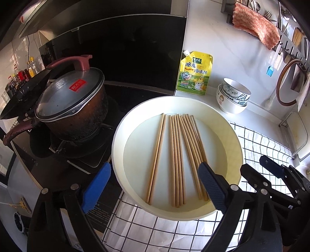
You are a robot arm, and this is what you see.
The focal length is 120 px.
**Question:** Do you think the spot at pixel (126,168) or the spot at pixel (84,184) is closer to the camera?
**Answer:** the spot at pixel (84,184)

**Question:** Ranking the lidded pot located at (71,105) and the cream plate located at (235,147) by distance from the camera, which comes out farther?
**Answer:** the cream plate

**Question:** The wooden chopsticks located at (177,159) from the lidded pot located at (71,105), distance? Roughly is fine.
**Answer:** 24 centimetres

**Question:** depth from camera for the wooden chopsticks located at (177,159)
Roughly is fine.
**Answer:** 26 centimetres

**Question:** Okay, the spot at pixel (113,117) versus the spot at pixel (116,212): which one's closer to the camera?
**Answer:** the spot at pixel (116,212)

**Question:** Let me know the depth of the spot at pixel (123,64). Roughly is fine.
**Answer:** 39 centimetres

**Question:** Given the spot at pixel (138,189) and the spot at pixel (169,129), return the one farther from the camera.
**Answer:** the spot at pixel (169,129)

